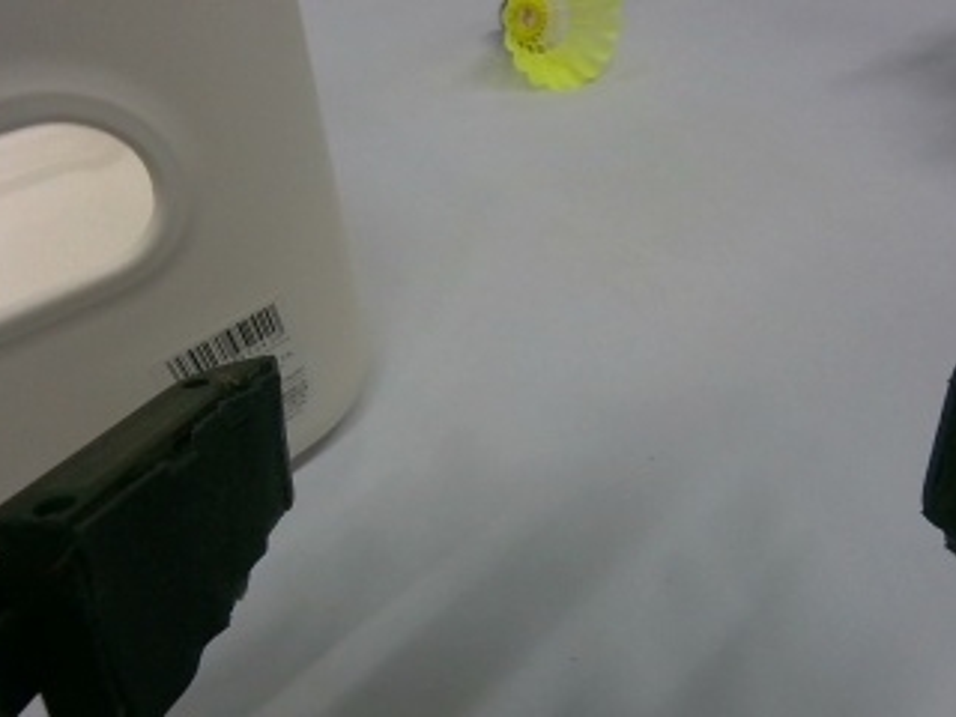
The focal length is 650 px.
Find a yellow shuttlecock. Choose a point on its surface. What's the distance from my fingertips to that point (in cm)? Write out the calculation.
Where the fingertips would meet: pixel (602, 402), depth ≈ 11.4 cm
Yellow shuttlecock: pixel (557, 31), depth ≈ 34.5 cm
Ahead = object depth - fingertip depth = 34.5 - 11.4 = 23.1 cm
Right of the fingertips ≈ -0.4 cm
Down from the fingertips ≈ -18.3 cm
Total distance = √(ahead² + right² + down²) = √(23.1² + (-0.4)² + (-18.3)²) = 29.5 cm
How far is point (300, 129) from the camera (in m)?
0.13
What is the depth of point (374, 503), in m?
0.18
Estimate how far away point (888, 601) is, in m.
0.17
